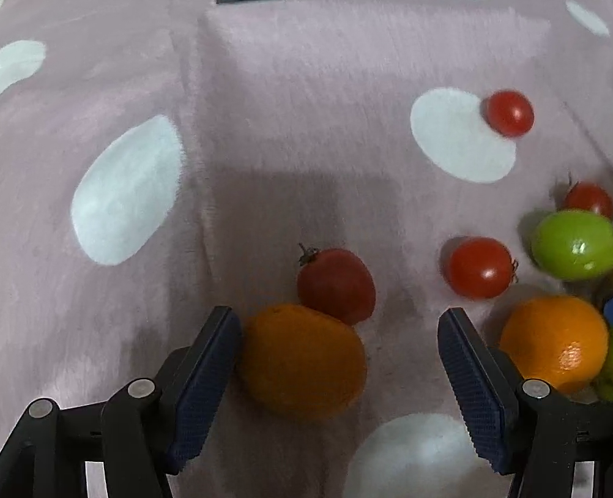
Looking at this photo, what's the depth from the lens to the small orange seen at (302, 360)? approximately 11.2 cm
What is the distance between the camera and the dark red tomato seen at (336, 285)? approximately 13.5 cm
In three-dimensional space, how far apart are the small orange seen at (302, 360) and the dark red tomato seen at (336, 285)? approximately 3.3 cm
